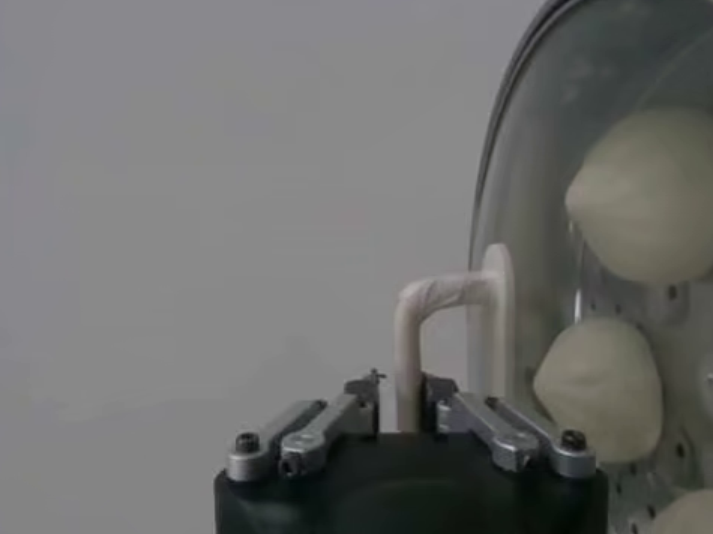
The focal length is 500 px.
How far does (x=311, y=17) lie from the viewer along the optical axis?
53.0 cm

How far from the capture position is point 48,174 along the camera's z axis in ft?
1.66

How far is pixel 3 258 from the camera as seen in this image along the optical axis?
0.50 m

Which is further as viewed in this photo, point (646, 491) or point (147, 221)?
point (147, 221)

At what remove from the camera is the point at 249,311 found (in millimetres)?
514

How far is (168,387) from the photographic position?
510 millimetres

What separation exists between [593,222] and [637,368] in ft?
0.26

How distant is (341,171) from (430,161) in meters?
0.09

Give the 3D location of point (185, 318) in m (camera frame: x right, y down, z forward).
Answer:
(-0.176, 0.053, 0.512)

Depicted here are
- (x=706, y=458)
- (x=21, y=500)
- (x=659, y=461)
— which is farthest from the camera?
(x=21, y=500)

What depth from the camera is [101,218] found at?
1.671ft

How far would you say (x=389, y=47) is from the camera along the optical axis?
0.53 metres

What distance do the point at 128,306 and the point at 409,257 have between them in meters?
0.29

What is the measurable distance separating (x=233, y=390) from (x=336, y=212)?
0.700 feet

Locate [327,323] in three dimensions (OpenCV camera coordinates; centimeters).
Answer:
(-2.9, 5.8, 51.4)

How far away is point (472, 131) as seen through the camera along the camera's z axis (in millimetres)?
519

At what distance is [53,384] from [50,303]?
8.2 centimetres

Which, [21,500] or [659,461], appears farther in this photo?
[21,500]

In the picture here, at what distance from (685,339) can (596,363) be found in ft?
0.13

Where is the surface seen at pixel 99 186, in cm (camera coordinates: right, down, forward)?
(-26.2, -8.2, 51.0)

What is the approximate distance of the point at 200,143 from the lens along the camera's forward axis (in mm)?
519

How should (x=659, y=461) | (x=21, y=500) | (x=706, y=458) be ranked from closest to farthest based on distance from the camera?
(x=706, y=458)
(x=659, y=461)
(x=21, y=500)

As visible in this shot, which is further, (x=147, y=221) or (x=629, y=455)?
(x=147, y=221)
